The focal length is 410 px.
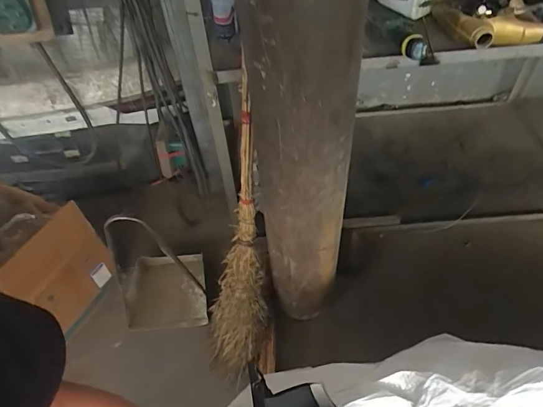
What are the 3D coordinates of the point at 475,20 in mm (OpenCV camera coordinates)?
(533, -478, 1079)

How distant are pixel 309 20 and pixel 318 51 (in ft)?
0.22

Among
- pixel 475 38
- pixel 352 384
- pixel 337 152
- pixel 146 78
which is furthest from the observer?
pixel 146 78

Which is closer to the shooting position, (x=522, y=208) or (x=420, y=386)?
(x=420, y=386)

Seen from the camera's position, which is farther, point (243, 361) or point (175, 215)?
point (175, 215)

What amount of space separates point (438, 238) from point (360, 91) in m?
0.85

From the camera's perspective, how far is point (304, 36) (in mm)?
631

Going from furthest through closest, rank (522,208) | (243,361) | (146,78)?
(522,208)
(146,78)
(243,361)

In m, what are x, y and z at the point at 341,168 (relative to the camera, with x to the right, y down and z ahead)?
(0.151, -0.074, 0.889)

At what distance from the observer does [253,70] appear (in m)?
0.71

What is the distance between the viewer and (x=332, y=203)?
96.6cm

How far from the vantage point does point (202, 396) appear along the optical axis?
4.487ft

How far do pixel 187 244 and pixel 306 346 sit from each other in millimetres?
634

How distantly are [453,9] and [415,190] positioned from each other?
2.512ft

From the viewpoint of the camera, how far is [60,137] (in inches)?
67.11

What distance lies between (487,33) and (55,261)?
148.6cm

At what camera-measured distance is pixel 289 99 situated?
73.6 centimetres

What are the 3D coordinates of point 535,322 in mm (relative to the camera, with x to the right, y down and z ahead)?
(963, 435, 1507)

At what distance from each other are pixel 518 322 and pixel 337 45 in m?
1.37

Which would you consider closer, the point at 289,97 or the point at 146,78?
the point at 289,97

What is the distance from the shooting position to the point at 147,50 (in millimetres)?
1418

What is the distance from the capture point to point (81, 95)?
1.57 metres

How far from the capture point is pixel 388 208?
1682 mm
